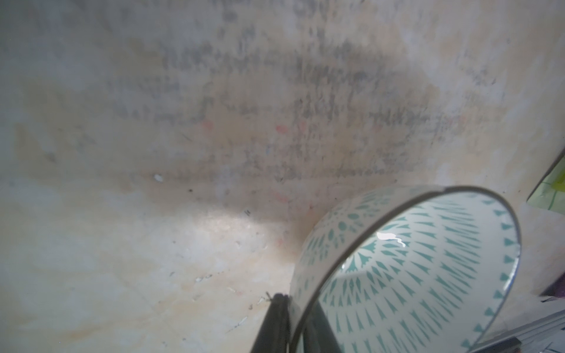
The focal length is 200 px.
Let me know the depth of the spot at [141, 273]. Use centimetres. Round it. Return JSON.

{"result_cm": 10}

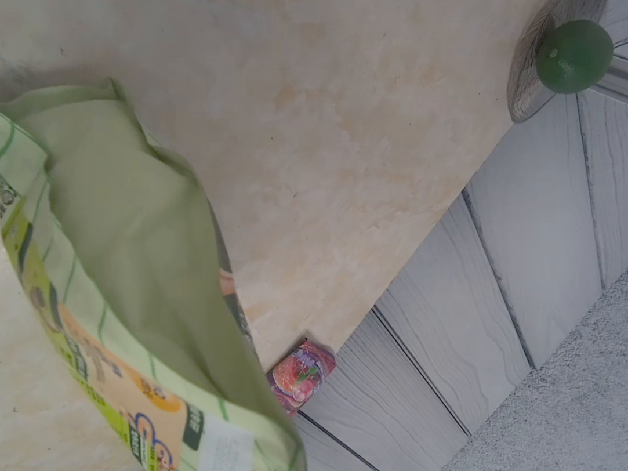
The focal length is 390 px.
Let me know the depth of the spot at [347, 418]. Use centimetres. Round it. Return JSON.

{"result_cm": 65}

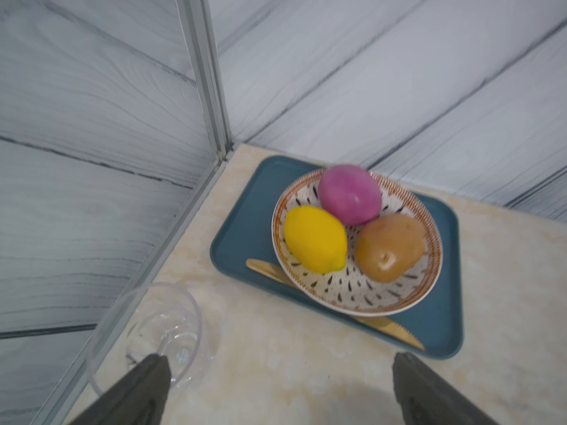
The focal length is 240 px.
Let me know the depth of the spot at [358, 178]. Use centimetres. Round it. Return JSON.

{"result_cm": 29}

